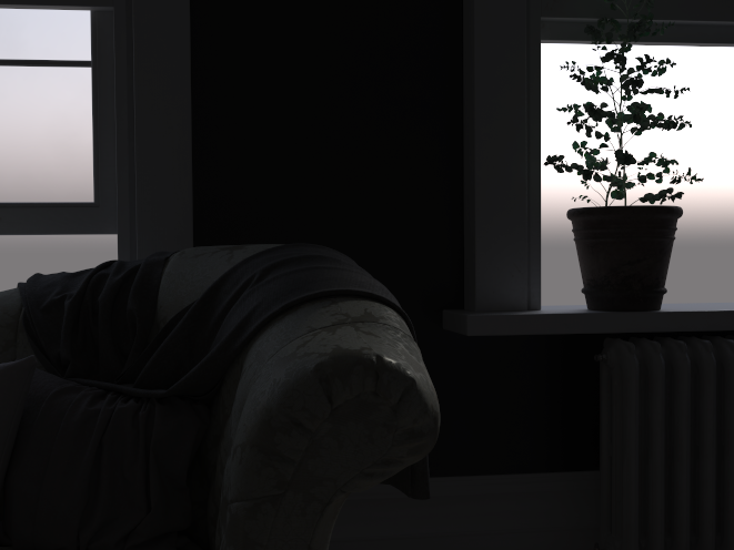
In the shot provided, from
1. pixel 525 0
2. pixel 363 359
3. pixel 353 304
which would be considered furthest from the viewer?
pixel 525 0

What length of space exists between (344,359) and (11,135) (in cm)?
192

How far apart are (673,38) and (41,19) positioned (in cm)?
215

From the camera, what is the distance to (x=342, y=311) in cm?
195

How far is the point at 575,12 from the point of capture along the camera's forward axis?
3.38 meters

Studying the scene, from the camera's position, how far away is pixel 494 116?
331 centimetres

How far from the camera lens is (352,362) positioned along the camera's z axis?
1.66 metres

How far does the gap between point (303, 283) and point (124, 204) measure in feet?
4.06

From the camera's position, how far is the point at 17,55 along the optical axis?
10.3 feet

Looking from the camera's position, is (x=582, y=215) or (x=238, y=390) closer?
(x=238, y=390)

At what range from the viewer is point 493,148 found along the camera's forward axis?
3308 millimetres

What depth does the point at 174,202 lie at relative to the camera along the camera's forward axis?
312 cm

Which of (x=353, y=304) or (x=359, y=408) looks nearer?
(x=359, y=408)

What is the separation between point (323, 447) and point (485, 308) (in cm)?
173

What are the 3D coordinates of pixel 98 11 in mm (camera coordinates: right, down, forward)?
(-865, -848, 3144)

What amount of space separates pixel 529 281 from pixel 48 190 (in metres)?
1.63

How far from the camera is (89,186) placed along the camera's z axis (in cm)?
317

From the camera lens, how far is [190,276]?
242 centimetres

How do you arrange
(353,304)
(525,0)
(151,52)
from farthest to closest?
1. (525,0)
2. (151,52)
3. (353,304)

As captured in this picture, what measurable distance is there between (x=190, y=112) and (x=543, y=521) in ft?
6.11

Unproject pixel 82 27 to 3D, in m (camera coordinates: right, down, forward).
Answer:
(-0.92, -0.80, 3.16)

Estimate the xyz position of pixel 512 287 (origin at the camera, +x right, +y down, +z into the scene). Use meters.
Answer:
(0.49, 0.04, 3.33)

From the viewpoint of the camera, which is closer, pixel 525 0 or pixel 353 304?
pixel 353 304
